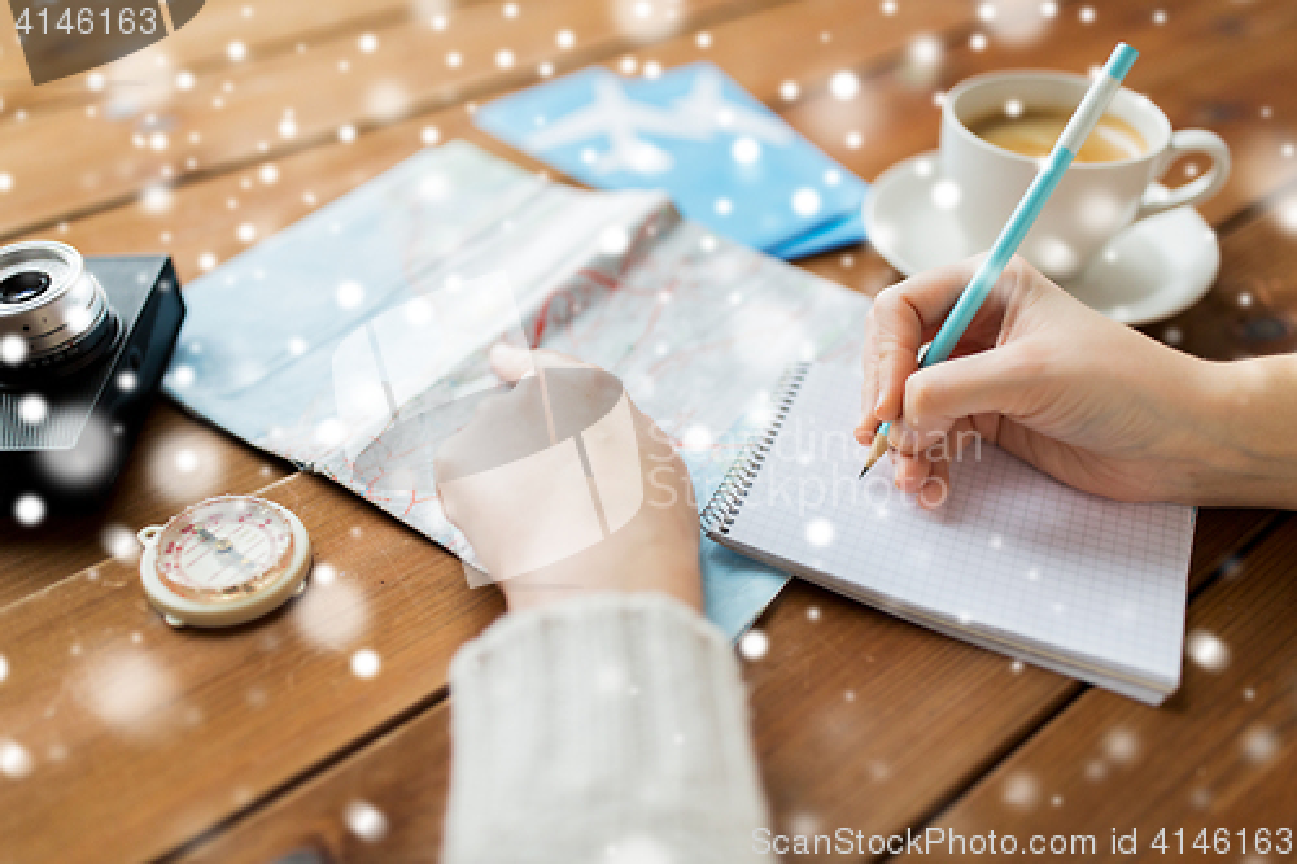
Q1. Depth reading at the white coffee cup? Answer in a sentence.
A1. From the lens, the white coffee cup is about 0.476 metres away.

Q2. I'd like the distance from the camera to the blue brochure. Answer in a sentence.
A2. The image puts the blue brochure at a depth of 0.601 metres.

Q3. Depth ordering question: the blue pencil located at [1023, 219] in front of the white saucer relative to the camera?
A3. Yes

Q4. How far is point [1129, 502] from where the picture was taken? Answer in a sentence.
A4. Along the camera's viewing axis, point [1129, 502] is 0.426 metres out.

